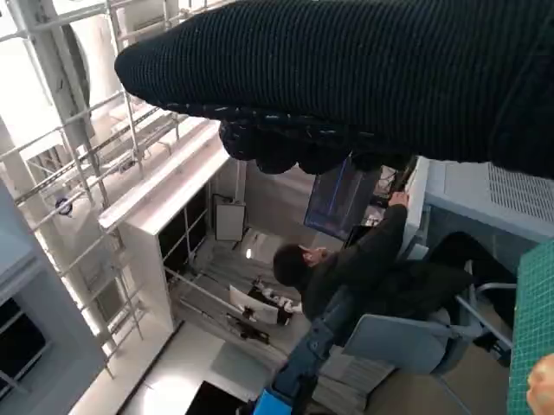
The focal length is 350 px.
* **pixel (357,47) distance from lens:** 6.1 cm
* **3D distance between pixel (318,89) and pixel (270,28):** 1.5 cm
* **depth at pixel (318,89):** 6.6 cm
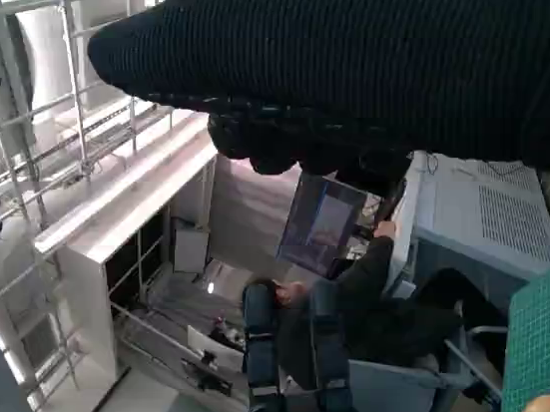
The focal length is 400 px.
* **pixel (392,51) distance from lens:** 6.3 cm
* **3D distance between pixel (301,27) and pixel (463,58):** 2.6 cm
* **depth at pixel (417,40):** 6.1 cm
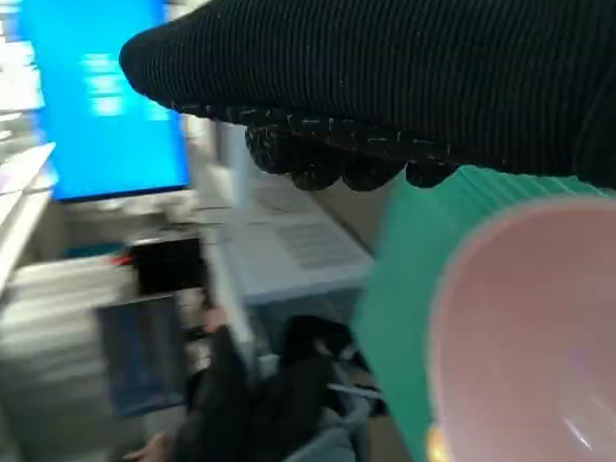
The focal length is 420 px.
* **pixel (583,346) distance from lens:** 21.3 cm
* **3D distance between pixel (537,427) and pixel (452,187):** 21.3 cm
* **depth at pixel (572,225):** 18.3 cm
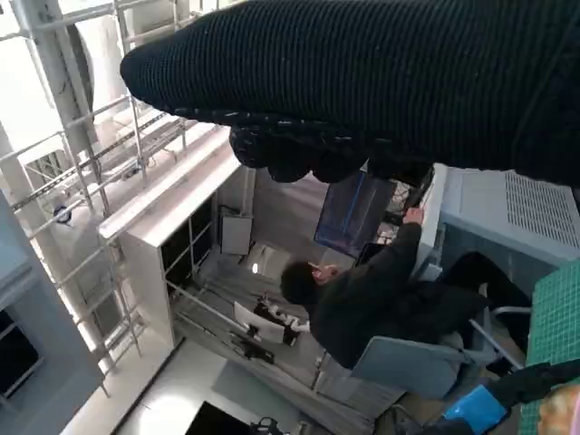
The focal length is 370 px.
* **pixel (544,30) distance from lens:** 5.1 cm
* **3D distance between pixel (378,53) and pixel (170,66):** 4.3 cm
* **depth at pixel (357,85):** 6.4 cm
